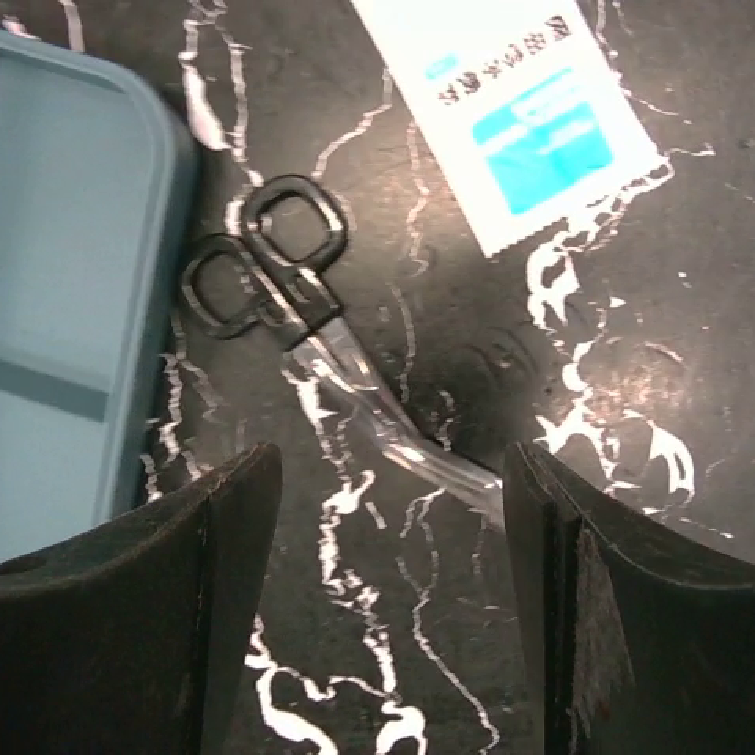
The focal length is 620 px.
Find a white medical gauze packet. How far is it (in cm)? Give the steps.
Pixel: (508, 85)
Edges: (420, 130), (593, 38)
Span in pixels = sqrt((593 - 420)^2 + (130 - 38)^2) = 196 px
Physical span: about 5.8 cm
Distance = focal length * physical span / span in pixels = 620 * 5.8 / 196 = 18.3 cm
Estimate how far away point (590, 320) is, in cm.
20.4
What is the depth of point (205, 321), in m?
0.214
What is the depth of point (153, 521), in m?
0.092
